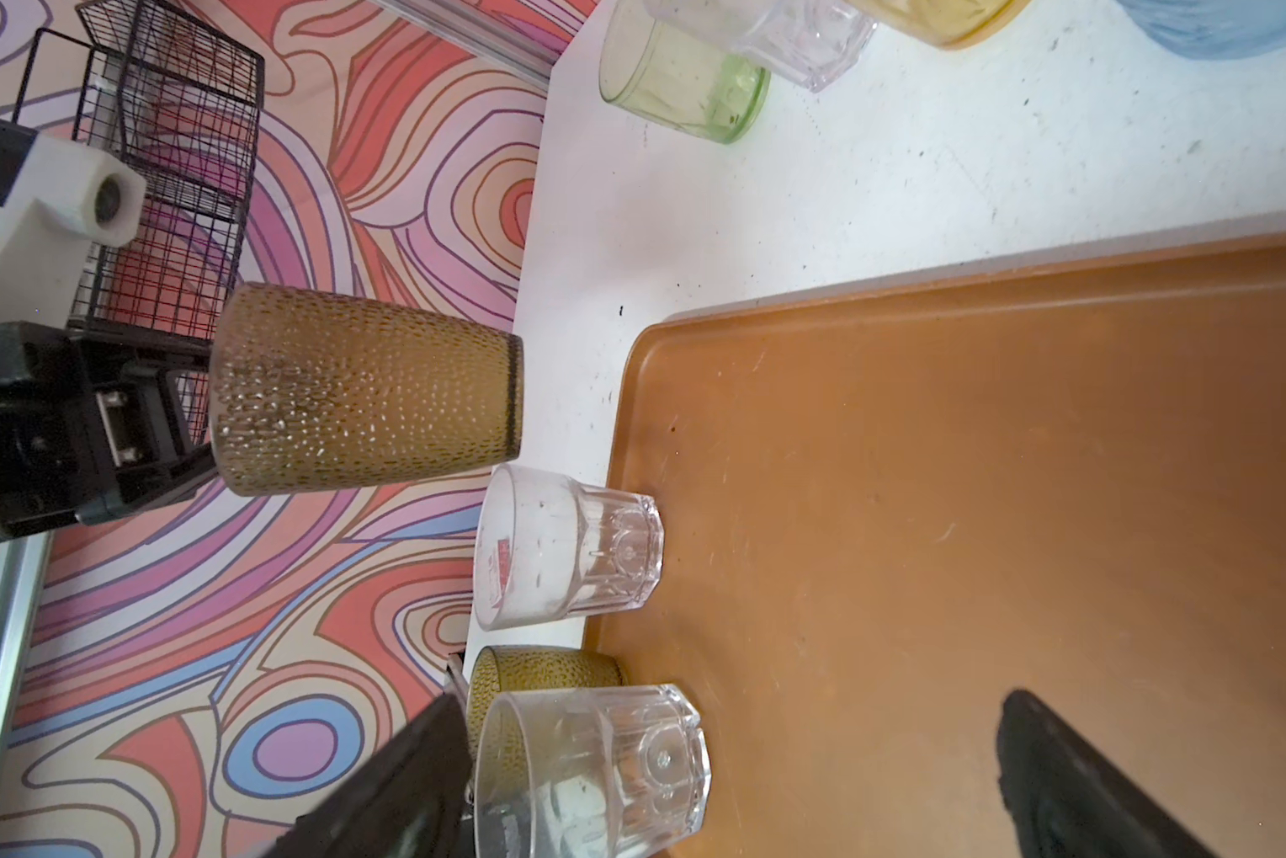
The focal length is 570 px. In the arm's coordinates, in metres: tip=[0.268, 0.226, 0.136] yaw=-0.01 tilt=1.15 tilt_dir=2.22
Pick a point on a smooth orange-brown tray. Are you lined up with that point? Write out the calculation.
Smooth orange-brown tray: at (1179, 488)
Where the gripper would land if lowered straight down: (1050, 673)
Offset right in the image ≈ 0.041 m
Offset up in the image ≈ 0.043 m
Image right, in the arm's axes = (cos(yaw), sin(yaw)) = (cos(-0.01), sin(-0.01)) = (1.000, -0.010)
Image up, in the arm's axes = (-sin(yaw), cos(yaw)) = (0.010, 1.000)
Move = offset right * image right + offset up * image up = 0.041 * (1.000, -0.010) + 0.043 * (0.010, 1.000) = (0.041, 0.043) m
Goal = tip + move = (0.268, 0.226) + (0.041, 0.043) = (0.309, 0.269) m
Length of the move = sqrt(0.041^2 + 0.043^2) = 0.059 m
Lined up (within 0.02 m)? 0.059 >= 0.02, so no
